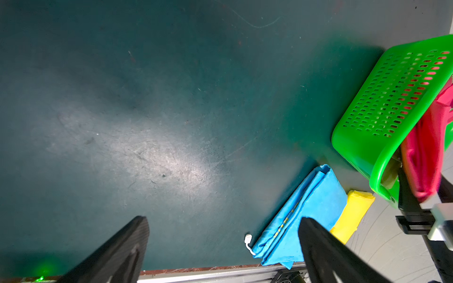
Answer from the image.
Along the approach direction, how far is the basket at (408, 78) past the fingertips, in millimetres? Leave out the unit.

179

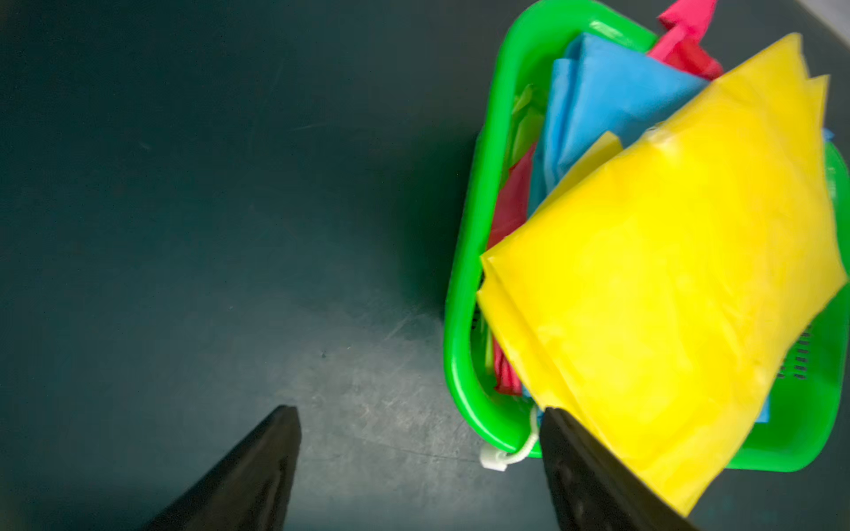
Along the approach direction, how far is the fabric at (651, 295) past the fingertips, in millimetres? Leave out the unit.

71

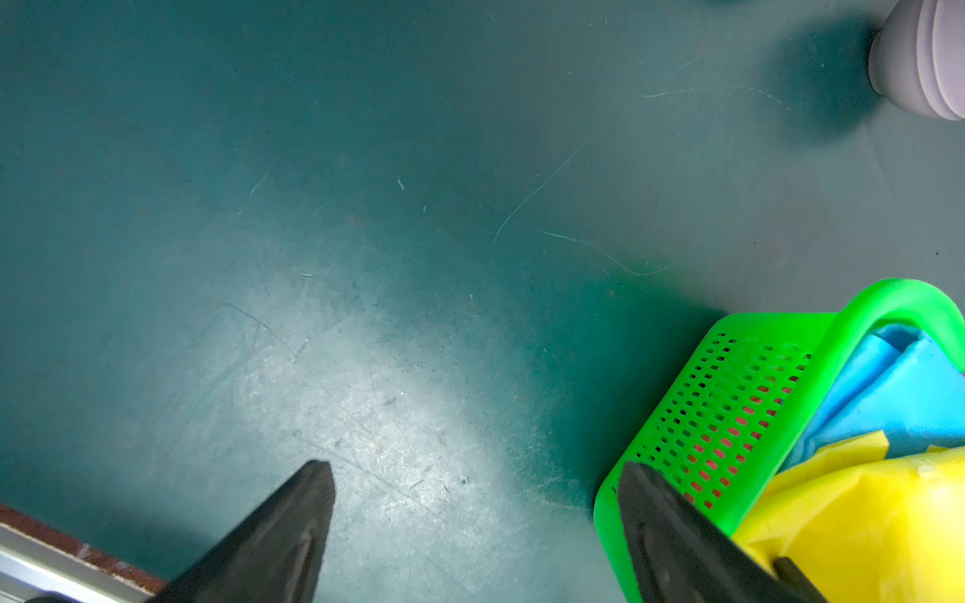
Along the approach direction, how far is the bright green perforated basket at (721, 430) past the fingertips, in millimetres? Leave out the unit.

77

